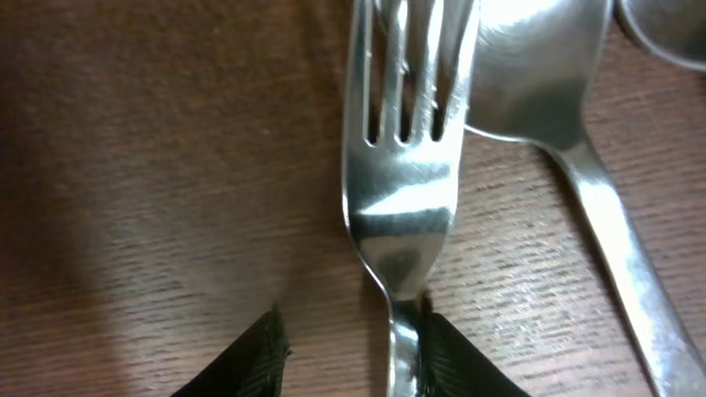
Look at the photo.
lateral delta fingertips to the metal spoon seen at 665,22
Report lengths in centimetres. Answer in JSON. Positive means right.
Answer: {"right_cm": 6.5}
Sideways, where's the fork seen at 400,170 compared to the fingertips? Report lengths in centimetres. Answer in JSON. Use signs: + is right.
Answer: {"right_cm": 1.1}
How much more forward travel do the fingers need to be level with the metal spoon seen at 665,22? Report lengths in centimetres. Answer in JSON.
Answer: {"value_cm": 1.1}
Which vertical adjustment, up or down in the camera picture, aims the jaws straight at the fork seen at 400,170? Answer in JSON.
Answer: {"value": "up"}
